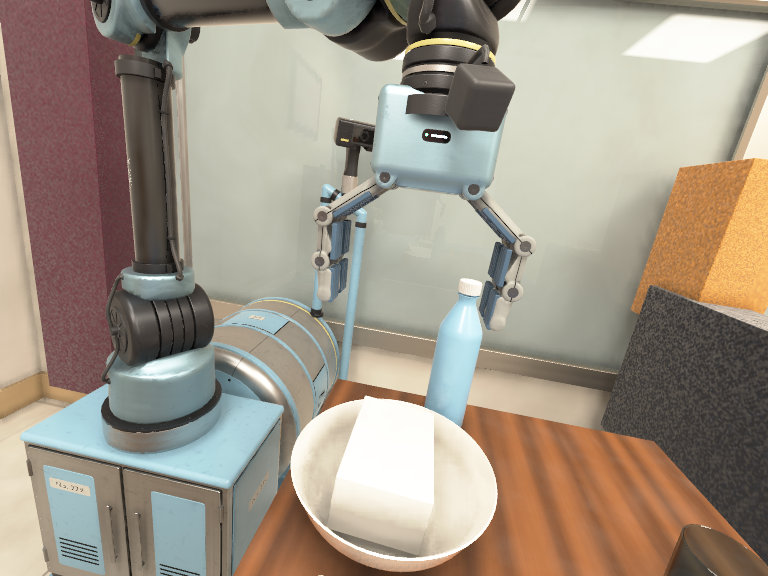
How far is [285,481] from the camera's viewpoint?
381 millimetres

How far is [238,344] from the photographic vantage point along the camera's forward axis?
0.86 metres

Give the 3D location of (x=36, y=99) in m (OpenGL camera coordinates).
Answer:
(-1.013, 0.550, -1.009)

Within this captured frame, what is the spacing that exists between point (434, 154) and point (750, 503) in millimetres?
874

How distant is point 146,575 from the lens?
660 mm

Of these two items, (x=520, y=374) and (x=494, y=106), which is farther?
(x=520, y=374)

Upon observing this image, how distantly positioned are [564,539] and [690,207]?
0.95m

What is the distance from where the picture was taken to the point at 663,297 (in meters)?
0.93

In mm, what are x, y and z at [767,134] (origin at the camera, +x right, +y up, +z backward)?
(1033, 413, -933)

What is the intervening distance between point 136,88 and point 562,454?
81.4cm

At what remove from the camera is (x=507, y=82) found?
6.39 inches

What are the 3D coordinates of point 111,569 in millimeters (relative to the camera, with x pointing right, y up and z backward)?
(-527, -545, -670)

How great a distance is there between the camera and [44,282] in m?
1.16

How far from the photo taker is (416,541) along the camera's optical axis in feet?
0.99

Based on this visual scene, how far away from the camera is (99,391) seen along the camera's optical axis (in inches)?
29.27

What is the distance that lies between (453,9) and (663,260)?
1.08 metres

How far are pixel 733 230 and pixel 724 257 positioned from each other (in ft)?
0.20

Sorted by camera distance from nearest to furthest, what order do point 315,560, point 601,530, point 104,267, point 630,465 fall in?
point 315,560 < point 601,530 < point 630,465 < point 104,267

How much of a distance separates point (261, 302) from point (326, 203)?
40.3 cm

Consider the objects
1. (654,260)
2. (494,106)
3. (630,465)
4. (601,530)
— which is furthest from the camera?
(654,260)

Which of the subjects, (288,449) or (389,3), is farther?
(288,449)

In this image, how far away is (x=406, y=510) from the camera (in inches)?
11.59

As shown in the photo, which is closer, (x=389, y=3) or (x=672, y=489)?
(x=389, y=3)
